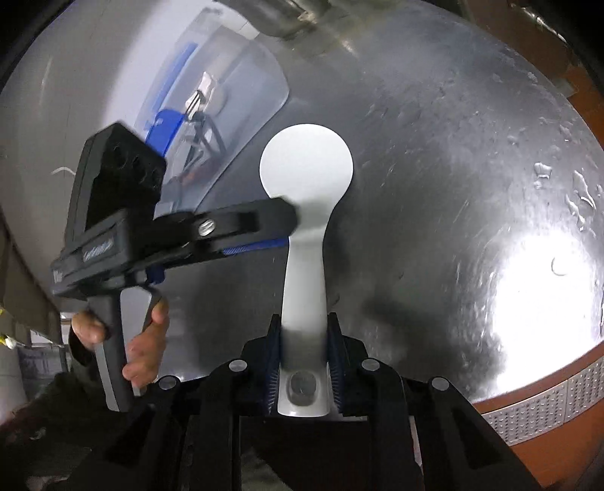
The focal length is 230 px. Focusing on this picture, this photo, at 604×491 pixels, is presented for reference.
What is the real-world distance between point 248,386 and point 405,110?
0.552ft

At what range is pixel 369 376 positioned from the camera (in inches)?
2.68

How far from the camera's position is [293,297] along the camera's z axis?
0.110 m

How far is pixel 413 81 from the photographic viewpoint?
10.9cm

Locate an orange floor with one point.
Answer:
[557, 445]

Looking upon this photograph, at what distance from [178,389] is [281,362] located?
0.160 ft

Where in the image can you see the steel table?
[452, 150]

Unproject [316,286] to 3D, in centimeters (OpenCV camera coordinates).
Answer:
(0.8, 1.4, 11.2)

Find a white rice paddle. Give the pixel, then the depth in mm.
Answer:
(304, 241), 124 mm

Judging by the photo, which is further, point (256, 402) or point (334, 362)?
point (334, 362)

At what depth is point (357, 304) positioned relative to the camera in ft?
0.457

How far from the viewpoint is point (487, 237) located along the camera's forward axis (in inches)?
3.75

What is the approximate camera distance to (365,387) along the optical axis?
0.067 m

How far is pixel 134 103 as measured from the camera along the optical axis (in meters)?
0.324

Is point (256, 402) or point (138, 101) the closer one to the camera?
point (256, 402)

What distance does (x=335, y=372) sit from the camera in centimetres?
8.3

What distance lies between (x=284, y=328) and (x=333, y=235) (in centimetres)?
7.1

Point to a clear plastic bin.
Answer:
(227,105)

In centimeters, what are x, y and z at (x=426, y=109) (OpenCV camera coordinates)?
(8.0, -9.3, 10.9)

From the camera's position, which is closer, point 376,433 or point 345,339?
point 376,433

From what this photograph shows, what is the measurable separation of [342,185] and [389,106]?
6.8 centimetres
